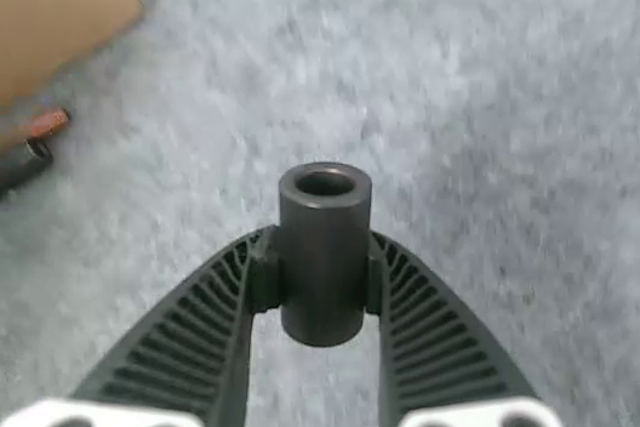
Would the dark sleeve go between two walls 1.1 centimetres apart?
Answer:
no
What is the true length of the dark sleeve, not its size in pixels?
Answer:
Best guess, 4.2 centimetres.
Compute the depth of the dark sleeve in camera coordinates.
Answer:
Somewhere near 11.3 centimetres.
